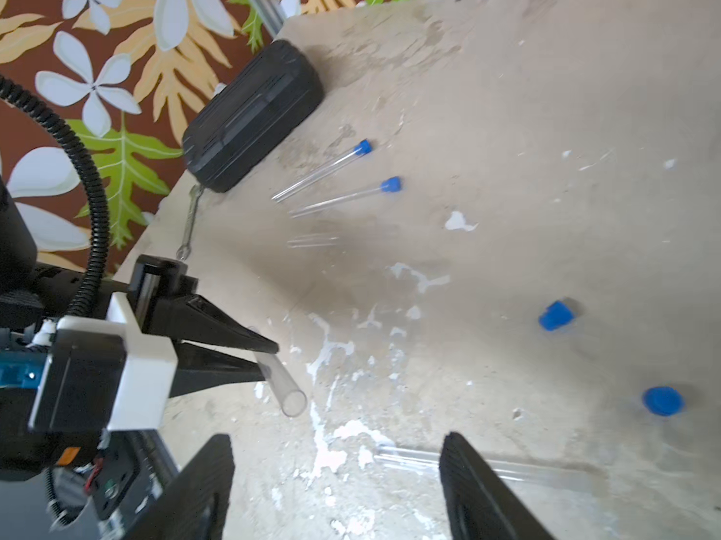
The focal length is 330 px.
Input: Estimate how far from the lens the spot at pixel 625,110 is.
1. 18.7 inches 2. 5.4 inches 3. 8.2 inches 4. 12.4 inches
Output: 4. 12.4 inches
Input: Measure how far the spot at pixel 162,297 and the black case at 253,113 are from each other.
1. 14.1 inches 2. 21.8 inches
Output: 1. 14.1 inches
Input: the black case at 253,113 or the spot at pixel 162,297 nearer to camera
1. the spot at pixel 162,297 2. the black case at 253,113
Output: 1. the spot at pixel 162,297
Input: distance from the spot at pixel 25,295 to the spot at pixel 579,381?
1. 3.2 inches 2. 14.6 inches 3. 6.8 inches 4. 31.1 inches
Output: 2. 14.6 inches
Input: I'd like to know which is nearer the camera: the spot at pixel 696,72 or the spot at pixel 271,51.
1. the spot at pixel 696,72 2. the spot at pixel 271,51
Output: 1. the spot at pixel 696,72
